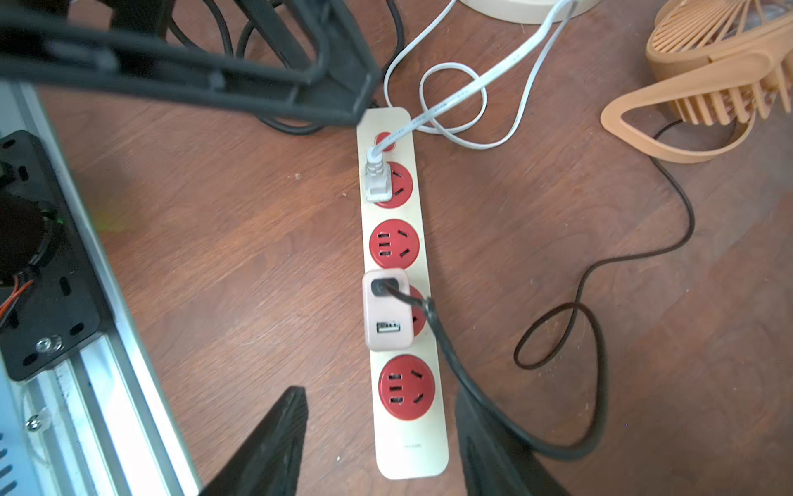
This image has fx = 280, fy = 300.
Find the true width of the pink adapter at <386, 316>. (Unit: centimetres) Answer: 2.6 centimetres.
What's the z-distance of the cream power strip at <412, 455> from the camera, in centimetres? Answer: 17.2 centimetres.
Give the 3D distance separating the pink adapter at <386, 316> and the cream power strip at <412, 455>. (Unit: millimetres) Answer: 91 millimetres.
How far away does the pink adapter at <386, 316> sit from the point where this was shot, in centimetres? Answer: 14.6 centimetres.
